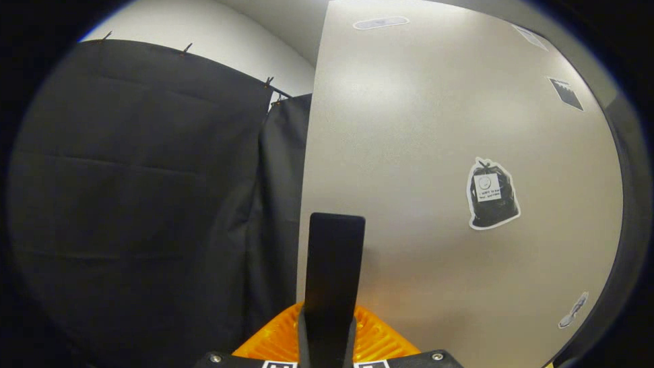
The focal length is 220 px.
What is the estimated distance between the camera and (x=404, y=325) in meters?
0.123

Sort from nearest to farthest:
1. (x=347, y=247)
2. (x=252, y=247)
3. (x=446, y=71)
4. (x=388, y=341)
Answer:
(x=388, y=341) → (x=347, y=247) → (x=446, y=71) → (x=252, y=247)

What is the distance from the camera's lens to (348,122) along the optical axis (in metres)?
0.192

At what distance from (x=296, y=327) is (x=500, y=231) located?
0.506 ft

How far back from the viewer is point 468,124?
0.143m

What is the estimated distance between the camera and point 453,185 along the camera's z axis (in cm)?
14.0

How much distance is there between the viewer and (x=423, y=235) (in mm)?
141

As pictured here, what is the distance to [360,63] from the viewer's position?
0.204 meters

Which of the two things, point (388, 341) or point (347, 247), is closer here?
point (388, 341)

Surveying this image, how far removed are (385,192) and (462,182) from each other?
0.200 ft

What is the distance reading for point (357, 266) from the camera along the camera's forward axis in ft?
0.353

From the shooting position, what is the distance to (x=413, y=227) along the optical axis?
0.146 metres

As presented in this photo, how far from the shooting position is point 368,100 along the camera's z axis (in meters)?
0.189

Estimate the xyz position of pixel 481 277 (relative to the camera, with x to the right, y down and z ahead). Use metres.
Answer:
(0.113, 0.072, 0.111)

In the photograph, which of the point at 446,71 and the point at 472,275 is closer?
the point at 472,275

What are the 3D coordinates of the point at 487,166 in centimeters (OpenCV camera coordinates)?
(12.2, -2.0, 13.0)

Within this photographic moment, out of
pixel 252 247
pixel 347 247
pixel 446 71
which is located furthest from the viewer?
pixel 252 247

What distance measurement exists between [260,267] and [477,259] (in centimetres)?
83.2

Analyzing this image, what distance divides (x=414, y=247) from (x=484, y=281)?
65mm

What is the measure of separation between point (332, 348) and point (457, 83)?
0.260 meters

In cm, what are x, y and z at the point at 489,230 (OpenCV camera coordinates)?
(11.8, 3.4, 11.9)

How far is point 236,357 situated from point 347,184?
155mm

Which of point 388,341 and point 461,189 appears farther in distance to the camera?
point 461,189
